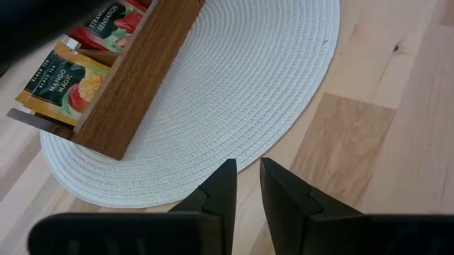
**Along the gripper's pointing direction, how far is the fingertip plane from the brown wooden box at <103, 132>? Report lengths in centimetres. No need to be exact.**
8

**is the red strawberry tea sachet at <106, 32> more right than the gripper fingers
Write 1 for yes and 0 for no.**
0

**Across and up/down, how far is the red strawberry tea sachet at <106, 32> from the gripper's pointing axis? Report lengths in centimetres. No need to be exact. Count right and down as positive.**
(-13, -7)

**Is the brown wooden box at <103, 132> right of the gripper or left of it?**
left

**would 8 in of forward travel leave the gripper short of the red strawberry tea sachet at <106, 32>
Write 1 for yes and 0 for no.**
0

